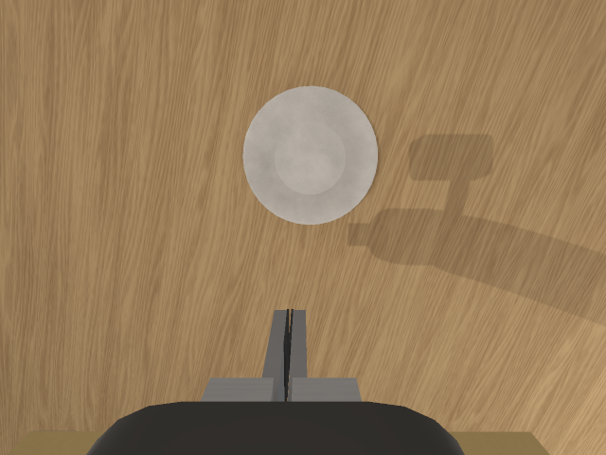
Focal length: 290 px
> please estimate depth for the plate at pixel (310, 154)
I need it in m.
around 0.317 m
> How far are the point at (81, 429) and the plate at pixel (310, 154) from each other (m)?
around 0.513 m
> Is the point at (401, 221) or is the point at (81, 429) the farther one from the camera?
the point at (81, 429)
> For this image, determine the depth of the point at (427, 368). I need it in m.
around 0.382 m
> Is the point at (321, 269) less than 0.7 m from the camera?
yep
